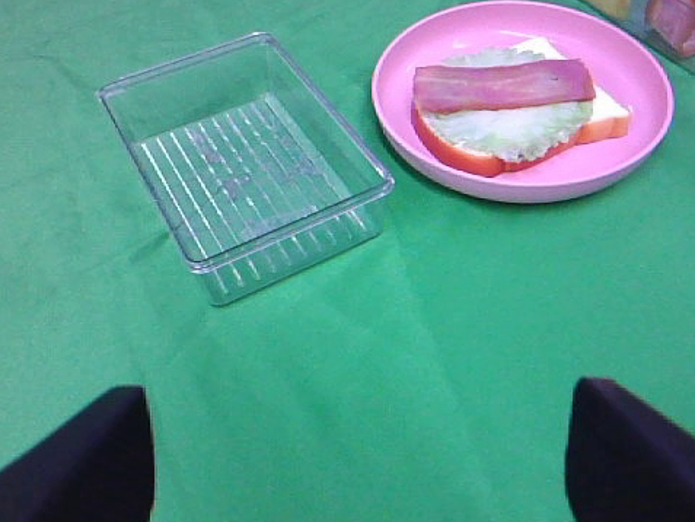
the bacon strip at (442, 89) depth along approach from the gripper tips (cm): 42
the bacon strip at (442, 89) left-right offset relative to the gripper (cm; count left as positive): -7
